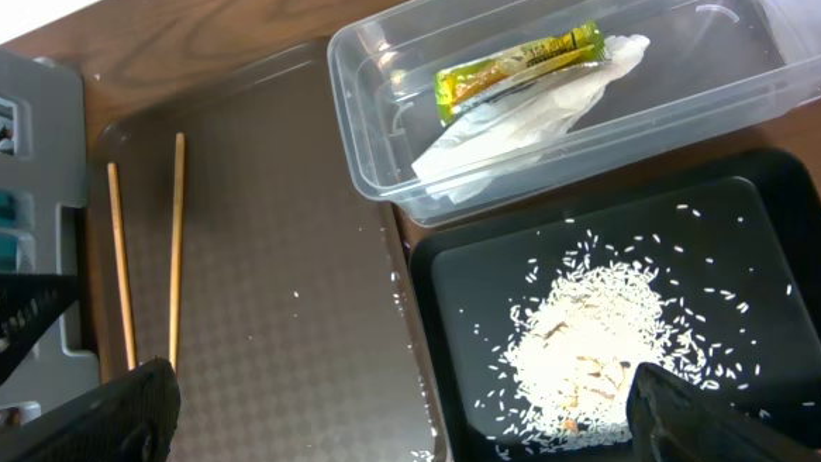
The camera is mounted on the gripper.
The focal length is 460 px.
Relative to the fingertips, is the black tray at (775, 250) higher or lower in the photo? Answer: In the photo, the black tray at (775, 250) appears higher than the fingertips.
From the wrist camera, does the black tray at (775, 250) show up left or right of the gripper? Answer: Right, that's it.
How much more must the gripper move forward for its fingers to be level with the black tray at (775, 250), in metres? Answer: 0.218 m ahead.
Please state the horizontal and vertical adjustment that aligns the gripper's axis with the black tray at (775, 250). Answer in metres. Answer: Move the gripper 0.267 m right and 0.072 m down.
